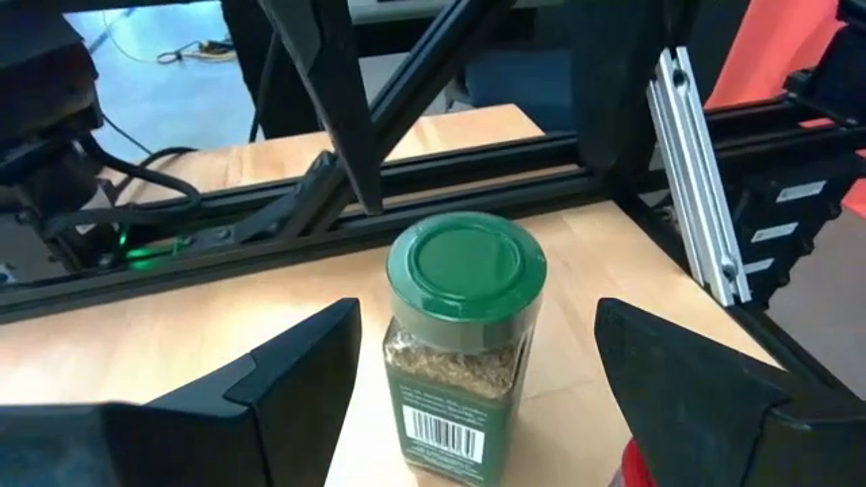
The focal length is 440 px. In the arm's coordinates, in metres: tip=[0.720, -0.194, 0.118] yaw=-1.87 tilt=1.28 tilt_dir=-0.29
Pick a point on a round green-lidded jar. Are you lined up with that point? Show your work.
Round green-lidded jar: at (466, 337)
Spot straight below the gripper: (476, 336)
Error right in the picture ≈ -0.003 m
Error up in the picture ≈ -0.001 m
Picture right, in the arm's axes = (cos(yaw), sin(yaw)) = (cos(-1.87), sin(-1.87)) = (-0.295, -0.956)
Picture up, in the arm's axes = (-sin(yaw), cos(yaw)) = (0.956, -0.295)
Move = error right · picture right + error up · picture up = -0.003 · (-0.295, -0.956) + (-0.001) · (0.956, -0.295) = (0.000, 0.003) m
New position = tip + move = (0.720, -0.194) + (0.000, 0.003) = (0.720, -0.191) m
Length of the move = √(0.000² + 0.003²) = 0.003 m
Lined up (within 0.02 m)? 0.003 < 0.02, so yes
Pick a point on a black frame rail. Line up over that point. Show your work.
Black frame rail: at (405, 203)
Spot straight below the gripper: (476, 336)
Error right in the picture ≈ -0.035 m
Error up in the picture ≈ 0.179 m
Picture right, in the arm's axes = (cos(yaw), sin(yaw)) = (cos(-1.87), sin(-1.87)) = (-0.295, -0.956)
Picture up, in the arm's axes = (-sin(yaw), cos(yaw)) = (0.956, -0.295)
Move = error right · picture right + error up · picture up = -0.035 · (-0.295, -0.956) + 0.179 · (0.956, -0.295) = (0.181, -0.019) m
New position = tip + move = (0.720, -0.194) + (0.181, -0.019) = (0.901, -0.213) m
Length of the move = √(0.181² + (-0.019)²) = 0.182 m
Lined up before moving (within 0.02 m)? 0.182 ≥ 0.02, so no
